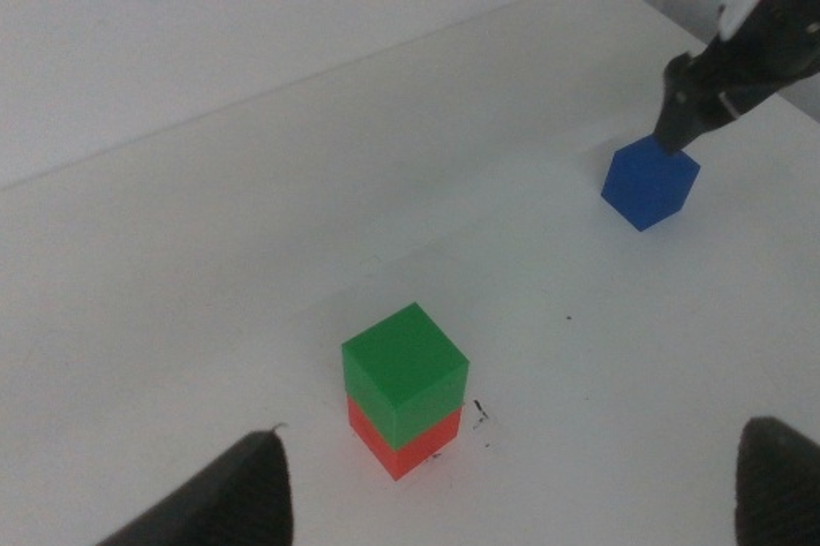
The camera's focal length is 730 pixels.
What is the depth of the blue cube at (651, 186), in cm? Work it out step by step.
Real span ≈ 6.6 cm
Endpoints: (611, 166), (682, 202)
Span in the image = √((682 - 611)² + (202 - 166)²) = 80 px
Distance from the camera = focal length × real span / span in the image = 730 × 6.6 / 80 = 60.2 cm
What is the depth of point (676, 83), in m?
0.466
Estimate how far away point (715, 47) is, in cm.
45.9
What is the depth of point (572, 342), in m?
0.549
